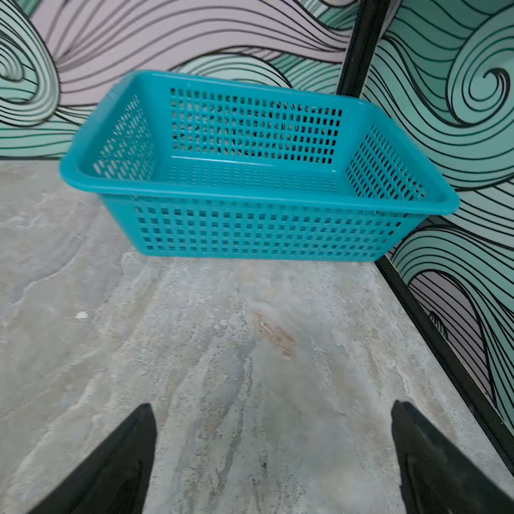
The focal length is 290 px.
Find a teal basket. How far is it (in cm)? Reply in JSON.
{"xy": [224, 168], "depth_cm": 44.3}
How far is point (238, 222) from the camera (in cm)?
26.8
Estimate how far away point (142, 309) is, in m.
0.266
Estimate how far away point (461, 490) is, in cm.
6.3
